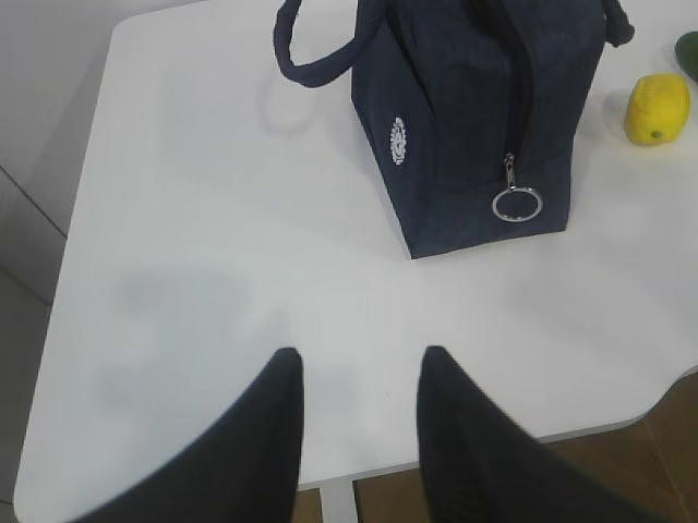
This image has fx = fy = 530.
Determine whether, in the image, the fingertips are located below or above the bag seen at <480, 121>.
below

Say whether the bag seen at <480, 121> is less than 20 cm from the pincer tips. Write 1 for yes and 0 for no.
0

